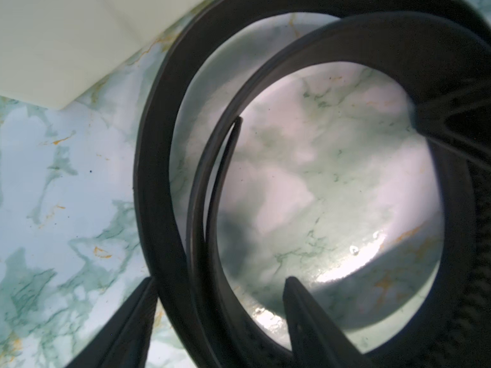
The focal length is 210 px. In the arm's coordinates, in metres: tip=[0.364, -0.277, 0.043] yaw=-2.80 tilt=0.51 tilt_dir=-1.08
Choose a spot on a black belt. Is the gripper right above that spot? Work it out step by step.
Black belt: at (412, 32)
Spot straight below the gripper: (218, 262)
Offset right in the image ≈ 0.084 m
Offset up in the image ≈ 0.103 m
Image right, in the arm's axes = (cos(yaw), sin(yaw)) = (cos(-2.80), sin(-2.80)) = (-0.942, -0.335)
Image up, in the arm's axes = (-sin(yaw), cos(yaw)) = (0.335, -0.942)
Move = offset right × image right + offset up × image up = 0.084 × (-0.942, -0.335) + 0.103 × (0.335, -0.942) = (-0.045, -0.125) m
New position = tip + move = (0.364, -0.277) + (-0.045, -0.125) = (0.319, -0.402) m
Length of the move = √((-0.045)² + (-0.125)²) = 0.133 m
Lined up (within 0.02 m)? 0.133 ≥ 0.02, so no
